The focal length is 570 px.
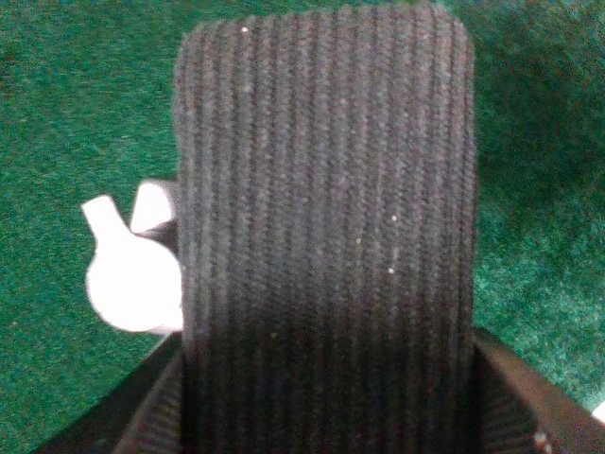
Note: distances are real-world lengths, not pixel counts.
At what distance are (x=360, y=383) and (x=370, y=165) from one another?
0.038 m

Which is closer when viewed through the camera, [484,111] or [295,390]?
[295,390]

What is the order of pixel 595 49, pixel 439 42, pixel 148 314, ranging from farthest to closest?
pixel 595 49
pixel 148 314
pixel 439 42

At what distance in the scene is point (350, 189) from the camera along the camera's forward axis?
9.8 cm

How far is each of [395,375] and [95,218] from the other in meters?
0.128

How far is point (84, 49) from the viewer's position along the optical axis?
32.1 cm

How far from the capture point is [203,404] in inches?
3.98

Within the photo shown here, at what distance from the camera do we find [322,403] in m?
0.100

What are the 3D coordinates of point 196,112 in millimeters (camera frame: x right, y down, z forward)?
(-18, -19, 99)

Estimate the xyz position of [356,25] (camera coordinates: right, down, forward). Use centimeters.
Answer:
(0.9, -3.4, 9.9)

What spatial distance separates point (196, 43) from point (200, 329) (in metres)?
0.050

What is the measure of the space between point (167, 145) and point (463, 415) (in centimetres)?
26.0

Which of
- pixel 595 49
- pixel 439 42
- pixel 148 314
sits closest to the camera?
pixel 439 42

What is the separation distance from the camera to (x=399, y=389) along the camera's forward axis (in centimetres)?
10.0

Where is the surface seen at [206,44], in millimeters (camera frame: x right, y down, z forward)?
(-16, -31, 100)

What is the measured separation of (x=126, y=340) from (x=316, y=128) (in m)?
0.280

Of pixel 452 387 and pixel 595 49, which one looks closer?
pixel 452 387

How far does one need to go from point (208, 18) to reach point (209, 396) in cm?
26.0

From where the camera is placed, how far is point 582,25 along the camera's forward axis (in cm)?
30.6

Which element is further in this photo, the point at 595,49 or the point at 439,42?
the point at 595,49

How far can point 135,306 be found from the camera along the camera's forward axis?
0.195m

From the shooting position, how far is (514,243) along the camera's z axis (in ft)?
1.058

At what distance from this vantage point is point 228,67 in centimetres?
9.9
